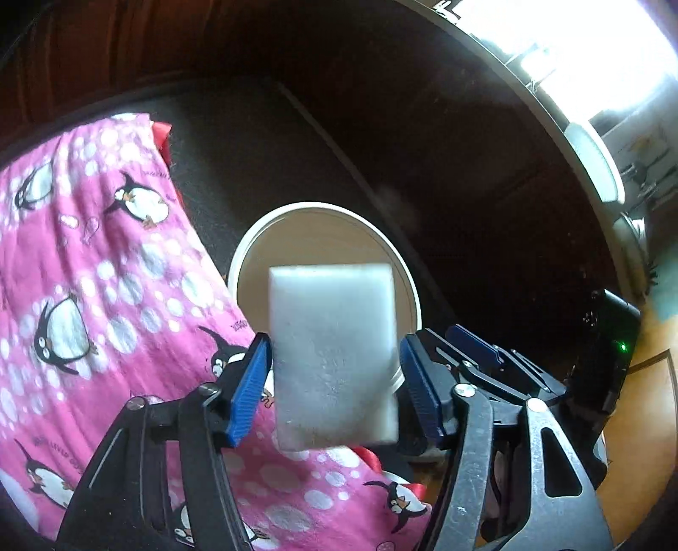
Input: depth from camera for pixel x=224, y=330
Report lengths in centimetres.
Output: around 15.4 centimetres
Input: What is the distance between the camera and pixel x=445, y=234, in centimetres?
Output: around 92.9 centimetres
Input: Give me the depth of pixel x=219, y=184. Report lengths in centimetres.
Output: around 80.0 centimetres
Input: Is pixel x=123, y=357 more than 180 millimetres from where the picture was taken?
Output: no
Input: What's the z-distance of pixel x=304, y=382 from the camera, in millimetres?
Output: around 104 millimetres
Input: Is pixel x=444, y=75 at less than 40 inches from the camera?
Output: yes
